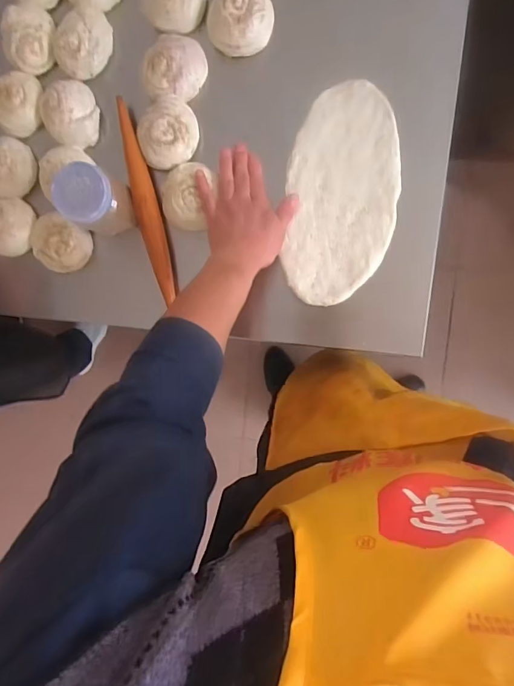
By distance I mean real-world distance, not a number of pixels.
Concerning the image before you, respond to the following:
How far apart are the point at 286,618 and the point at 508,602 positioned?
0.108m

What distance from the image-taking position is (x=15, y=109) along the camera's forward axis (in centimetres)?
60.9

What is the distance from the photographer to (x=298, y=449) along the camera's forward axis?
527 millimetres

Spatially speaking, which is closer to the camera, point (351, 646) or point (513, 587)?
point (351, 646)

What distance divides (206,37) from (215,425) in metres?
1.054

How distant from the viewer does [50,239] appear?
62.2 cm

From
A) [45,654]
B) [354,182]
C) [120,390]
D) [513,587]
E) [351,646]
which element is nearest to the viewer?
[45,654]

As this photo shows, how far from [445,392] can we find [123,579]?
4.465 ft

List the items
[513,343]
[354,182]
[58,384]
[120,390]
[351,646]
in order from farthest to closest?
[513,343], [58,384], [354,182], [120,390], [351,646]

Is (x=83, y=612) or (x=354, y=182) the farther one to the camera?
(x=354, y=182)

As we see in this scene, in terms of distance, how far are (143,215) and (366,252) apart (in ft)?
0.992

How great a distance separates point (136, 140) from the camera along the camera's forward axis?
0.608m

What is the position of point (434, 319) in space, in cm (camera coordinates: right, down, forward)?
(54.1, -7.1, 136.8)

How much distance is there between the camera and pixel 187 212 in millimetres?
596

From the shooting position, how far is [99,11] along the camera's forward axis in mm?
603

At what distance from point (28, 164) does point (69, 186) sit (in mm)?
158

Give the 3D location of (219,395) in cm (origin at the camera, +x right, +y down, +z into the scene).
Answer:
(-11.8, 16.8, 142.0)

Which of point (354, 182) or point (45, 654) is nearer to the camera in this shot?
point (45, 654)

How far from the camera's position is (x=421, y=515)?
28.3 cm

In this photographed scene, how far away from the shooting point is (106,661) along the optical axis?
171 millimetres

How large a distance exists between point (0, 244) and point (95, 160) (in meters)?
0.180

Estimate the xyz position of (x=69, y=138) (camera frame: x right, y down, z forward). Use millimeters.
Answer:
(-258, -281, 618)

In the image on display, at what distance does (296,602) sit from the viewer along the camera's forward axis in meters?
0.209
